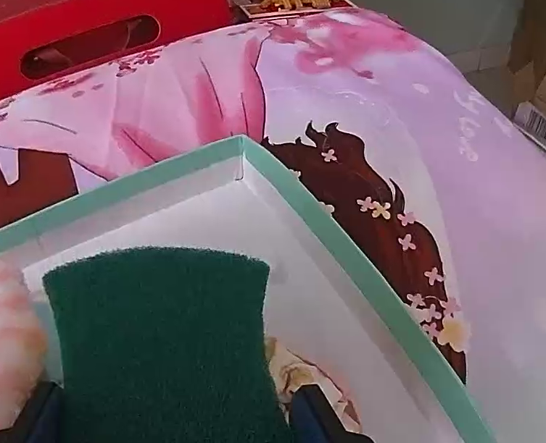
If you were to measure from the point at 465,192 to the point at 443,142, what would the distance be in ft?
0.15

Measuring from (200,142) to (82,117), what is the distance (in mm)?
94

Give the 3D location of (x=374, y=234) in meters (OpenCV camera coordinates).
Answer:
(0.055, 0.006, 0.235)

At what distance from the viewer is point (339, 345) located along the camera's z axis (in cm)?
19.1

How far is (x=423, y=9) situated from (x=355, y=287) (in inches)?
42.56

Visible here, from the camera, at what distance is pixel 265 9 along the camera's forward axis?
534 millimetres

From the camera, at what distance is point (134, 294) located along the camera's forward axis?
0.12m

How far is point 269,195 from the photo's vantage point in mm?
240

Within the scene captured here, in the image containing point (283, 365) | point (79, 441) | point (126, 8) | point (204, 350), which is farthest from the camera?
point (126, 8)

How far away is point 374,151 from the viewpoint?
27.8 centimetres

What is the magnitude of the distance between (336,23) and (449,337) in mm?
323

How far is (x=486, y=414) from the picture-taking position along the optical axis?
0.563 ft

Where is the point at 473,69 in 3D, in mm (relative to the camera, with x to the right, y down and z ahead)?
(684, -508, 1318)

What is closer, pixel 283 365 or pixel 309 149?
pixel 283 365

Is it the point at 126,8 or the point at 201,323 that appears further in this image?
the point at 126,8

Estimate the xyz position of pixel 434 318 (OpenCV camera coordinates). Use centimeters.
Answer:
(7.9, 4.4, 20.2)

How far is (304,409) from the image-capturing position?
103 millimetres

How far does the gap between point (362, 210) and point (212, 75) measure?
0.16 metres

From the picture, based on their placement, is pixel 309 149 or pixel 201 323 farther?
pixel 309 149

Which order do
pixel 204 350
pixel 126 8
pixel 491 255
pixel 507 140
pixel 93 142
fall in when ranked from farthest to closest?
1. pixel 126 8
2. pixel 507 140
3. pixel 93 142
4. pixel 491 255
5. pixel 204 350

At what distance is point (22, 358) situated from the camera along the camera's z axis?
0.382 feet

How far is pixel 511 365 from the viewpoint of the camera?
0.620 feet

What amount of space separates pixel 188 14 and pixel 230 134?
24.8cm
